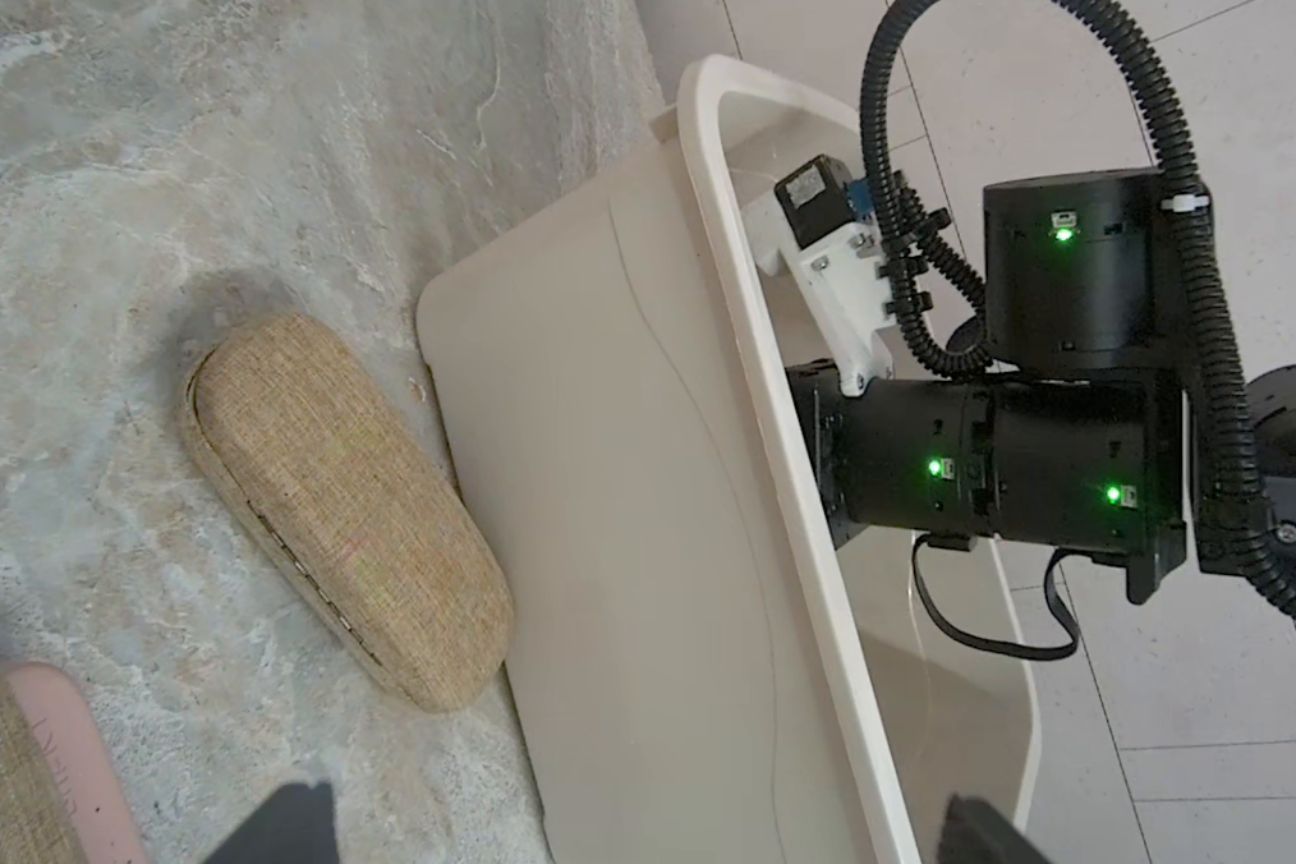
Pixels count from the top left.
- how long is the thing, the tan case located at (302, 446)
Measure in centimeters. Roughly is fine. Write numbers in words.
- fifteen centimetres
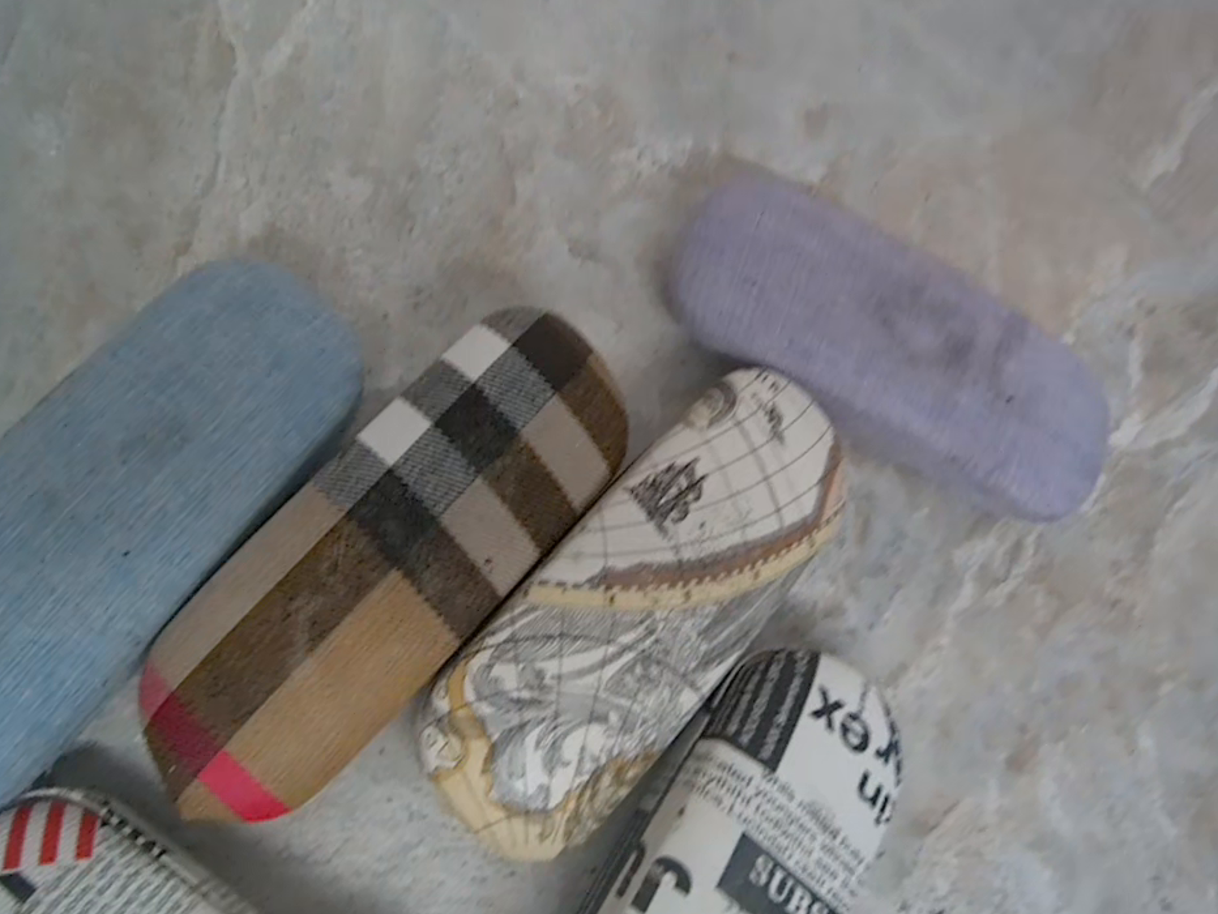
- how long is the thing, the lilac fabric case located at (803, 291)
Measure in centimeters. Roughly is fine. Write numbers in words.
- sixteen centimetres
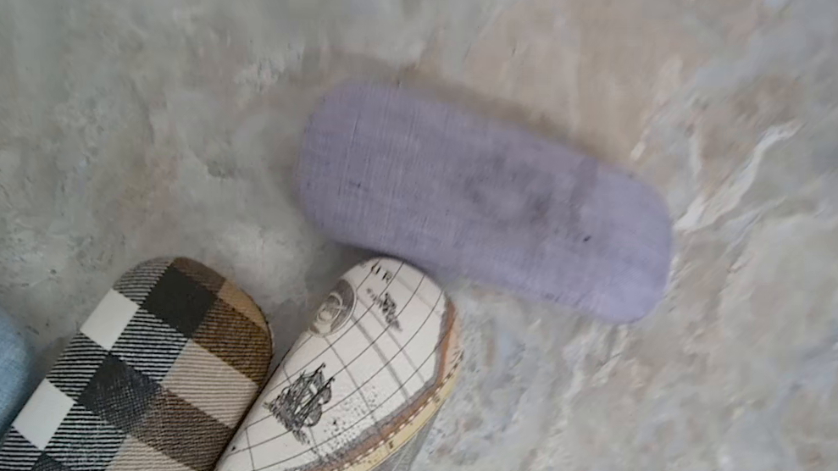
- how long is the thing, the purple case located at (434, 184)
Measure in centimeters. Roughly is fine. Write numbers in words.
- sixteen centimetres
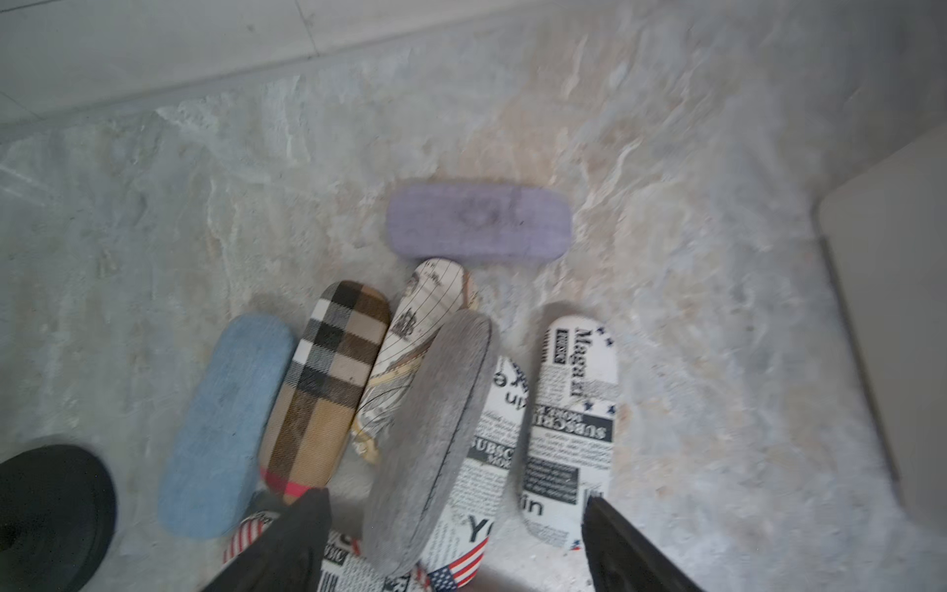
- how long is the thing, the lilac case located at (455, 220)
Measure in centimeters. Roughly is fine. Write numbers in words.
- sixteen centimetres
